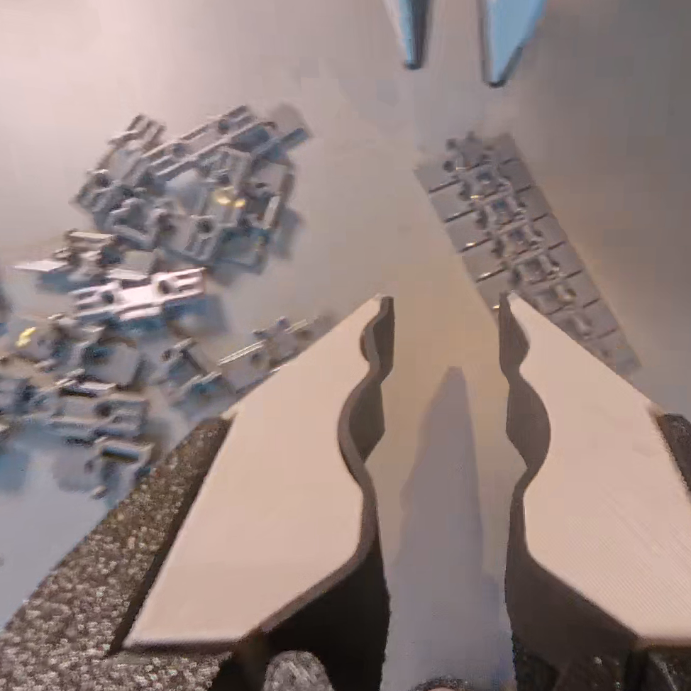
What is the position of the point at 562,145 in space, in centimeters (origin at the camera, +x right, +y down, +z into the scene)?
(8.4, -7.6, 20.6)

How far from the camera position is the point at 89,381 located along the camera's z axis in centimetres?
19.2

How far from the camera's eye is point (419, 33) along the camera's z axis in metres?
0.178

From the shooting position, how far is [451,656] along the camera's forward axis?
0.547 feet

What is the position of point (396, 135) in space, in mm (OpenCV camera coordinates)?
(22, -76, 210)

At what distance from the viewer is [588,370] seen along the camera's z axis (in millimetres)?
99

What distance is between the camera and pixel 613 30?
0.217 metres

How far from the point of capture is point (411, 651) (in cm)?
16.8

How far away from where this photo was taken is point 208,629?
0.067 m

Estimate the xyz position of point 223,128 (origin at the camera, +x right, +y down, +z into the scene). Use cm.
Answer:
(-3.7, -7.2, 20.6)

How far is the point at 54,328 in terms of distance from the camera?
193 millimetres

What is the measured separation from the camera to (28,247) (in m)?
0.207
